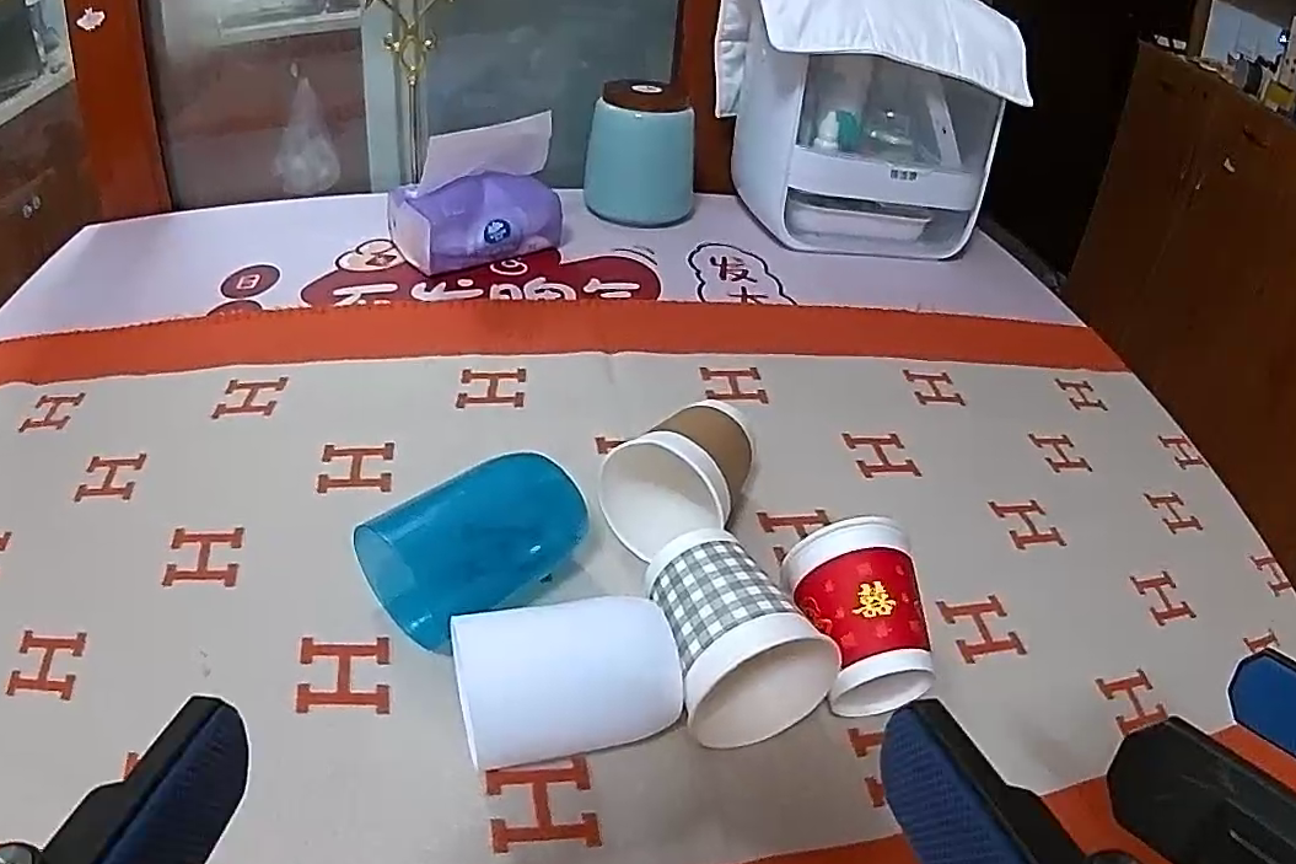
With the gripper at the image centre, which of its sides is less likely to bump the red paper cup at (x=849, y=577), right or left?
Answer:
left
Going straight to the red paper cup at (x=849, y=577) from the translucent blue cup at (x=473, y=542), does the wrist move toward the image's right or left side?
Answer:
right
